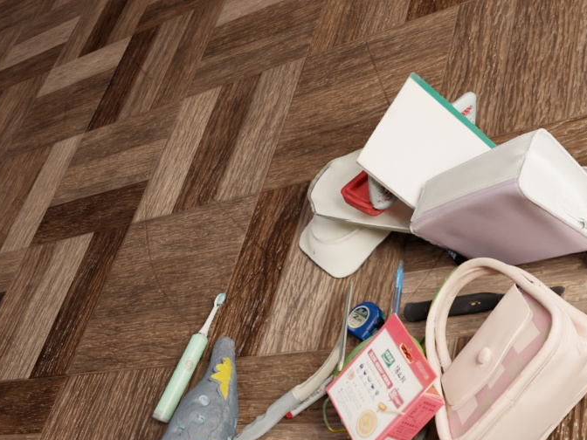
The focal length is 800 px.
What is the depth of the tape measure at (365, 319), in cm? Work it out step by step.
Opposite edges: (365, 301), (365, 339)
True span across the line of sight ≈ 5.2 cm
Span in pixels = 339 − 301 = 38 px
Distance from the camera = focal length × true span ÷ span in pixels = 800 × 5.2 ÷ 38 = 109.5 cm
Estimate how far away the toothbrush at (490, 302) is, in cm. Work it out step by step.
Opposite edges: (401, 314), (564, 289)
True span across the line of sight ≈ 20.6 cm
Span in pixels = √((564 − 401)² + (314 − 289)²) = 165 px
Distance from the camera = focal length × true span ÷ span in pixels = 800 × 20.6 ÷ 165 = 99.9 cm
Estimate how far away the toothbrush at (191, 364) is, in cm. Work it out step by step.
Opposite edges: (223, 293), (159, 421)
True span across the line of sight ≈ 22.2 cm
Span in pixels = √((223 − 159)² + (421 − 293)²) = 143 px
Distance from the camera = focal length × true span ÷ span in pixels = 800 × 22.2 ÷ 143 = 124.2 cm
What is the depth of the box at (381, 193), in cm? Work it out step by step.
Opposite edges: (346, 203), (478, 103)
True span across the line of sight ≈ 22.5 cm
Span in pixels = √((478 − 346)² + (203 − 103)²) = 166 px
Distance from the camera = focal length × true span ÷ span in pixels = 800 × 22.5 ÷ 166 = 108.4 cm
